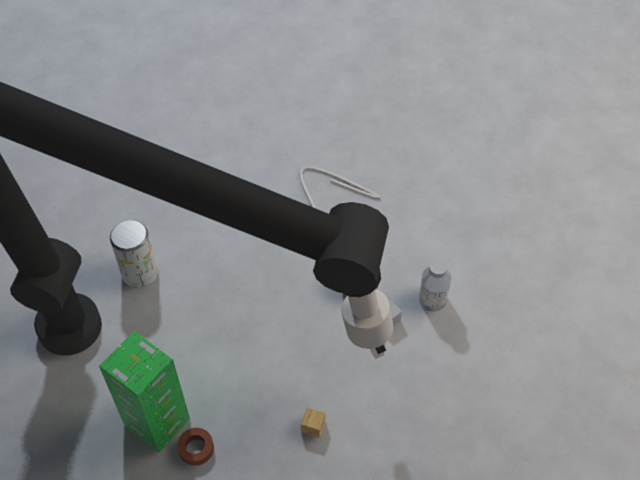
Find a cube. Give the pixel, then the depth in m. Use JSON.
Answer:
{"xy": [313, 422], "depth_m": 1.528}

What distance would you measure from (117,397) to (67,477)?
0.570ft

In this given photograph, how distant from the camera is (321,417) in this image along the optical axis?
5.028 ft

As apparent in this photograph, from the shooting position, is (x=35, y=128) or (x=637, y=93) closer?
(x=35, y=128)

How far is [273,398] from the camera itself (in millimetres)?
1587

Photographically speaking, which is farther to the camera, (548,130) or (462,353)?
(548,130)

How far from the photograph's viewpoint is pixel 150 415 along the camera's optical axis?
1434mm

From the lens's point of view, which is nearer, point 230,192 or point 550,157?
point 230,192

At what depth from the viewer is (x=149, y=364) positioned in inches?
54.80

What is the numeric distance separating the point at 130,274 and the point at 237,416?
0.319 metres

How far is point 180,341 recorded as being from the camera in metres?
1.650

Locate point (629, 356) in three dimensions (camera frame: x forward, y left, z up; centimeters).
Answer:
(162.5, -52.4, -19.7)

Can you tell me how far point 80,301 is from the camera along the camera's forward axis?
1.657 m

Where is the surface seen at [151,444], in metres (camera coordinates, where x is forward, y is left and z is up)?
(1.528, 0.268, -0.326)

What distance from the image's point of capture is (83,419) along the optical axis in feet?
5.148

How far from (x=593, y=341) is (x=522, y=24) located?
78.5cm

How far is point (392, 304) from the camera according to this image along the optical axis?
1.650 m

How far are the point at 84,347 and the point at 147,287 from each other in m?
0.158
